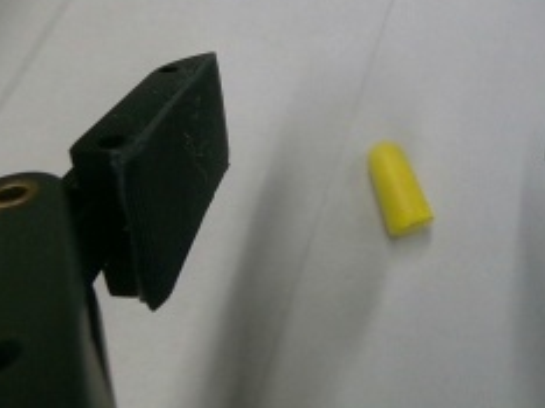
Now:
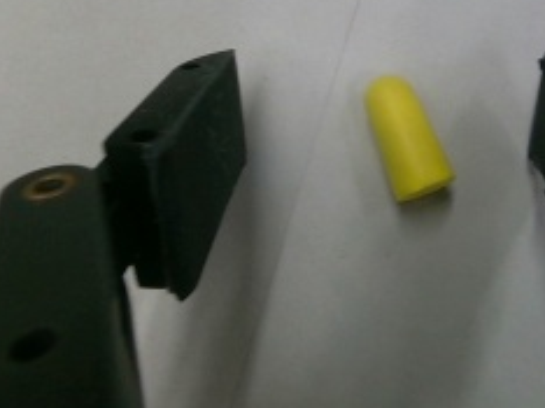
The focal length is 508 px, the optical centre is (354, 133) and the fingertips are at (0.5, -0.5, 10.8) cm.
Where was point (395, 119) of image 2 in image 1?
[390, 172]
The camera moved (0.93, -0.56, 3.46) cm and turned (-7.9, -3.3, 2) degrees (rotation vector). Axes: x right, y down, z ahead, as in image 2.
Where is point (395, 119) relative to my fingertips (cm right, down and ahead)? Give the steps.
Match in image 1: (390, 172)
Lens distortion: small
Without the rotation = (390, 172) rotated by (7.9, 3.3, -2) degrees = (420, 100)
Parallax in x = 420 − 395 = 25 px
Pixels from centre = 420 − 354 = 66 px
Depth = (focal length × move right − pixels from centre × move ahead) ÷ parallax = (508 × 0.93 − 66 × 3.46) ÷ 25 = (472.44 − 228.36) ÷ 25 = 244.08 ÷ 25 = 9.8 cm
Right of the camera = (x − centre x) × depth ÷ focal length = (395 − 354) × 9.8 ÷ 508 = 0.8 cm
Down from the camera = (y − centre y) × depth ÷ focal length = (119 − 133) × 9.8 ÷ 508 = -0.3 cm
From the fingertips = (right, down, depth) − fingertips = (0.8, -0.3, 9.8) − (0.5, -0.5, 10.8) = (0.3, 0.2, -1.0) cm
Would the fingertips close on that exact spot? yes
